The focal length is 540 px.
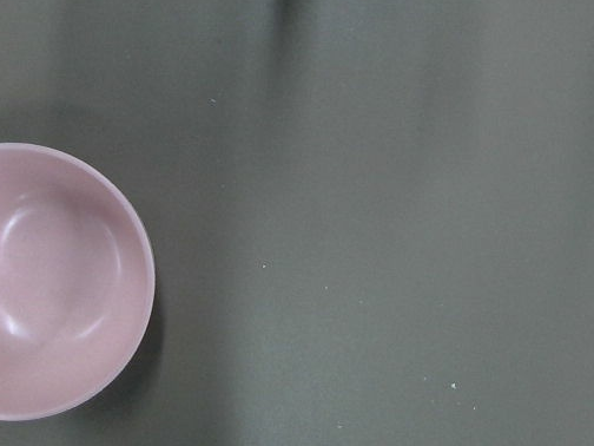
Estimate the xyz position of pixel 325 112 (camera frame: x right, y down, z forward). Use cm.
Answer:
(1.7, -6.5, 32.0)

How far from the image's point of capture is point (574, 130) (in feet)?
1.061

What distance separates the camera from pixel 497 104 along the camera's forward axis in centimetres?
32.1

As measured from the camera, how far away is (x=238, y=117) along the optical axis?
320 mm

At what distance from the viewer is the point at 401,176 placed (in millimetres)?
324

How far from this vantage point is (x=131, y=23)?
314mm

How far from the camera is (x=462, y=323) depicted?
331 millimetres

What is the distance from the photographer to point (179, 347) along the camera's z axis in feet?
1.083

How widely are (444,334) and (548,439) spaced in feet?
0.306

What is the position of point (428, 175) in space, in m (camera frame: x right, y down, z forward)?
(0.079, -0.029, 0.324)

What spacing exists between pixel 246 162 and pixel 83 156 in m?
0.096

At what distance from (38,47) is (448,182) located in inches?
9.94

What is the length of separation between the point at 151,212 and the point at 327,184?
0.344 ft

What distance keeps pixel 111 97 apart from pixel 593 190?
0.963 ft

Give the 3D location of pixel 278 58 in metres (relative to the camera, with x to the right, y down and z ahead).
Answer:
(-0.011, -0.097, 0.317)

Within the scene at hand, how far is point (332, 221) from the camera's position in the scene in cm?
32.5

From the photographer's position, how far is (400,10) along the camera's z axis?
1.037ft

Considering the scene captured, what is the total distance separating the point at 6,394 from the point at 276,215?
170 mm
